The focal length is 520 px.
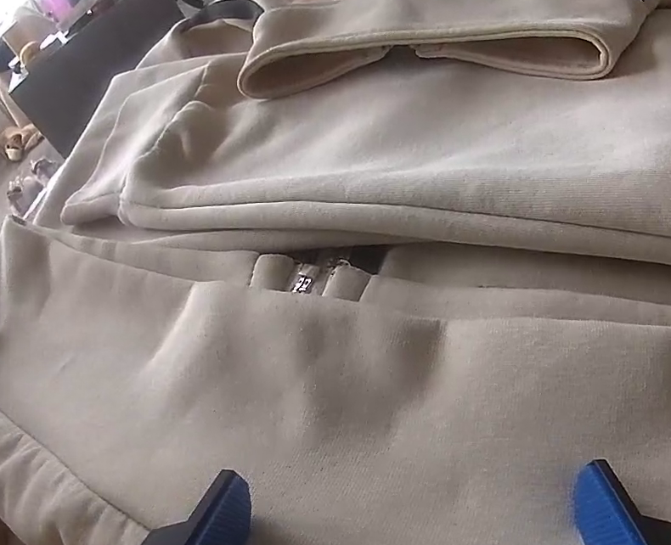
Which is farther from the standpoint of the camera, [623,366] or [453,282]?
[453,282]

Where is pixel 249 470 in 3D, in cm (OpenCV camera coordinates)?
(-2.5, 5.3, 13.5)

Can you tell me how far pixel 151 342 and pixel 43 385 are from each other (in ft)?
0.217

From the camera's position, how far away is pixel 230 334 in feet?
0.537

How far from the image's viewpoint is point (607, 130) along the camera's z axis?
15.6cm

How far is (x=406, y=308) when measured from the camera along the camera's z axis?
0.154 metres

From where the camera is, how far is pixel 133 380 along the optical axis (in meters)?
0.178

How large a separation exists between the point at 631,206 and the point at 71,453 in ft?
0.648

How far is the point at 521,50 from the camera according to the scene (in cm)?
20.2

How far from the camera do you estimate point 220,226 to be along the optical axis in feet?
0.668

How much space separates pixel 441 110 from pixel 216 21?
21.5cm

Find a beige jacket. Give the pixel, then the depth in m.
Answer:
(500,190), 0.147 m

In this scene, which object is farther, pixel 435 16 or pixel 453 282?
pixel 435 16

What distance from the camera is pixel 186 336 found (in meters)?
0.174

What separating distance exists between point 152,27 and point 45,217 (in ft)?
4.461

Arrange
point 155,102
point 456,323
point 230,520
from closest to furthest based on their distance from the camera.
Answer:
point 230,520 → point 456,323 → point 155,102

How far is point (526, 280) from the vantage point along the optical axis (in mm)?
148

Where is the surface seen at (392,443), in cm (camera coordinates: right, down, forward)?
(1.4, 4.4, 12.9)
